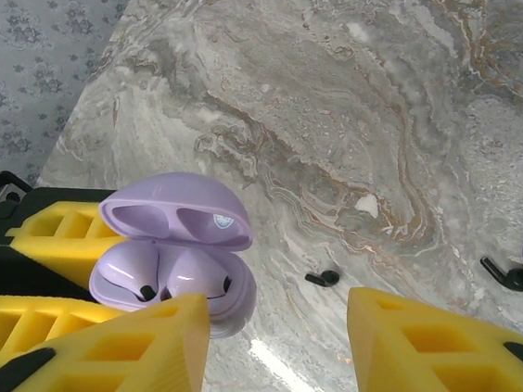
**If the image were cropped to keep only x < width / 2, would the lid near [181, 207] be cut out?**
no

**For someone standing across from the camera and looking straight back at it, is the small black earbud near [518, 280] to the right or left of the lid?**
left

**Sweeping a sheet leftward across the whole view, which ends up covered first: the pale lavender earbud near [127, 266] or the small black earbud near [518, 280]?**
the small black earbud

